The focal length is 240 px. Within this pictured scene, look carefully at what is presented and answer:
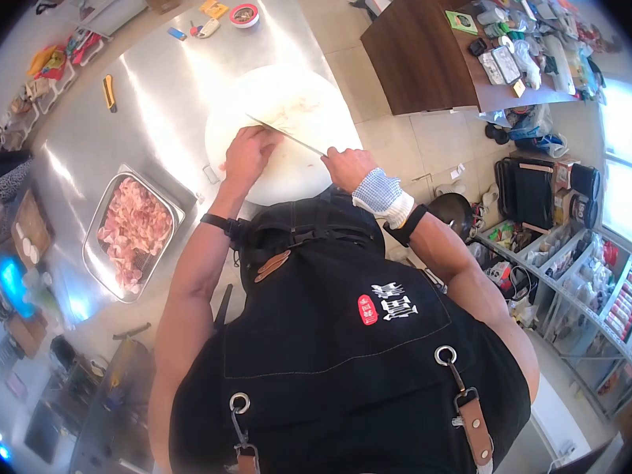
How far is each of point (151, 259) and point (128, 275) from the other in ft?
0.315

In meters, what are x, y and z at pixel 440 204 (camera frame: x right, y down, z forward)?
(0.864, -0.234, 1.525)

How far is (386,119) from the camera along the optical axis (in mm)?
1377

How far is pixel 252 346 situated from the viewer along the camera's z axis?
22.6 centimetres

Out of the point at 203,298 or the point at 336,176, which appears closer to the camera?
the point at 203,298

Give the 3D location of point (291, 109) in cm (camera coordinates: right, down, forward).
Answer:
(-5.8, -30.7, 52.5)

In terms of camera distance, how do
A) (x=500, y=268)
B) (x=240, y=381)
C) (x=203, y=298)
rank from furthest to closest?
1. (x=500, y=268)
2. (x=203, y=298)
3. (x=240, y=381)

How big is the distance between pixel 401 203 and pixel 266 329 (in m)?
0.325

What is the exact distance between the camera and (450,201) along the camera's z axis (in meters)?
1.511

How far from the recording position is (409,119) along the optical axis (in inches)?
51.52

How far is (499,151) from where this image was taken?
141.4 cm

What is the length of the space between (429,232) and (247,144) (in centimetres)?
39.2

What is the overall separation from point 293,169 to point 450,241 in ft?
1.311

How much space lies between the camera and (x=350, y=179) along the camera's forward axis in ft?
1.483

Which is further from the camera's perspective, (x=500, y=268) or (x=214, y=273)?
(x=500, y=268)

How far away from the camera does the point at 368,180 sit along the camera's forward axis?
1.456ft

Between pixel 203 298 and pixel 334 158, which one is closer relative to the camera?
pixel 203 298

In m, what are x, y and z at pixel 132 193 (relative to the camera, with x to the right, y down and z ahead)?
(-0.481, -0.121, 0.497)

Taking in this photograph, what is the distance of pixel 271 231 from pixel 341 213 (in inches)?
5.71

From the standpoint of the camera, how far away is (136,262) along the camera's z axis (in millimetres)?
599

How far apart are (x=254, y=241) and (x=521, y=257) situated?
5.825ft

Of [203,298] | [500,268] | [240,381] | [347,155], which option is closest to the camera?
[240,381]

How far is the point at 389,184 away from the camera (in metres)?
0.434
